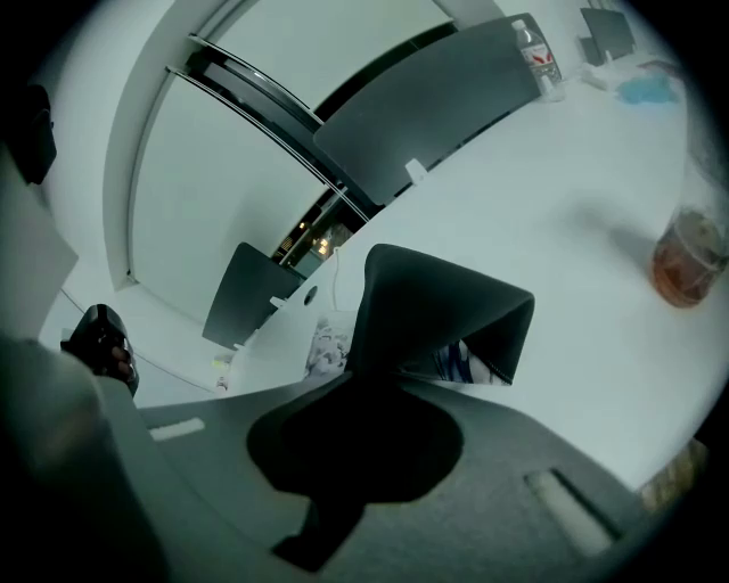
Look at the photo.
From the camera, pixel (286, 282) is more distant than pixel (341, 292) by 196 mm.
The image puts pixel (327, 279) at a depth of 447 mm.
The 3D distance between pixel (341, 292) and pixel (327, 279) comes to 93 mm.
